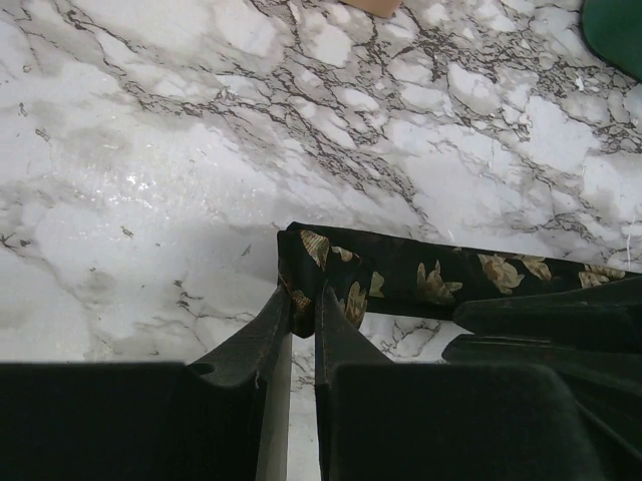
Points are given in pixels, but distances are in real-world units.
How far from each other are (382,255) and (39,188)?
0.162 metres

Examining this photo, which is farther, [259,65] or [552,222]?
[552,222]

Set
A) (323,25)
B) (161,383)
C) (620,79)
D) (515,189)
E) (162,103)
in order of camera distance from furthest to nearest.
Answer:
(620,79) > (515,189) > (323,25) > (162,103) > (161,383)

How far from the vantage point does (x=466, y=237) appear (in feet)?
0.771

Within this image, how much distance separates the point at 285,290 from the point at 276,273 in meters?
0.066

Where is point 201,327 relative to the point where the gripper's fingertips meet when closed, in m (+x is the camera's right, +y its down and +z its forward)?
(-0.054, 0.021, 0.043)

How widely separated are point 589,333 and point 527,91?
0.526ft

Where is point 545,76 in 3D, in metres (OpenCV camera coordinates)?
(0.141, -0.108, 0.249)

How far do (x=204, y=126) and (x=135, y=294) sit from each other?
8.6cm

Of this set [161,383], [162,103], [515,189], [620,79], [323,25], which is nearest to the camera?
[161,383]

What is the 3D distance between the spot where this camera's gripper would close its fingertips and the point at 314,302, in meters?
0.018

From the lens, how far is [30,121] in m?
0.169

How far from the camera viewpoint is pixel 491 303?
173 mm

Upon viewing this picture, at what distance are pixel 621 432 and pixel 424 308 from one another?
10.0 cm

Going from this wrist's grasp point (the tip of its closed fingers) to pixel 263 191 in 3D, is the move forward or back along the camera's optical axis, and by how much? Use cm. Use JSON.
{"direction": "forward", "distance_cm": 5.0}

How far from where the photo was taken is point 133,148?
0.181 m

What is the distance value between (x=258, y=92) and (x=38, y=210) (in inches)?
4.50

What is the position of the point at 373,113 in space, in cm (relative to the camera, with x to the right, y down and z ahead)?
(2.7, -7.2, 21.5)

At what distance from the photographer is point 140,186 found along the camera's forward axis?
183 mm

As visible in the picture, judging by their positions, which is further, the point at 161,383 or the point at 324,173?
the point at 324,173

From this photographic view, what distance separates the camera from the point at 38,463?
0.097 feet

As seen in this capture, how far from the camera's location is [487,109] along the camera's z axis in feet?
0.776

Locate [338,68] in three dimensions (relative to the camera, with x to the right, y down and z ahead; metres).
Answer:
(0.008, -0.094, 0.209)

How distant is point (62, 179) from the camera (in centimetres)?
17.3

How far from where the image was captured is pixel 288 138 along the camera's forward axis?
0.663 feet

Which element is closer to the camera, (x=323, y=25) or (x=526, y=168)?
(x=323, y=25)

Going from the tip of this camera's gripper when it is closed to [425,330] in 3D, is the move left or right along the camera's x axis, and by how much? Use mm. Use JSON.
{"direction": "right", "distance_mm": 66}
